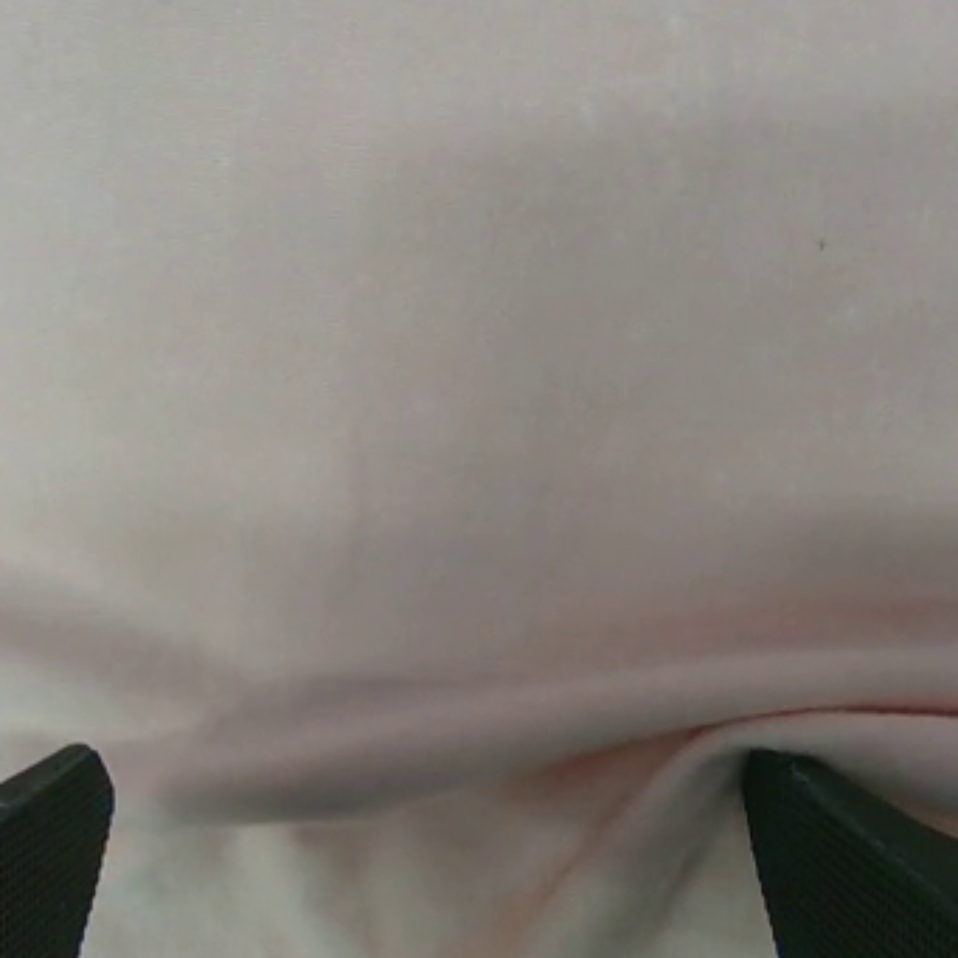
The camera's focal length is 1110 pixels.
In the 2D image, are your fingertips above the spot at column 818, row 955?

yes

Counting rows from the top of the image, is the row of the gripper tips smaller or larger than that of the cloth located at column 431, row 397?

larger

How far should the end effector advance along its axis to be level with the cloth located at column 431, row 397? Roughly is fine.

42 mm

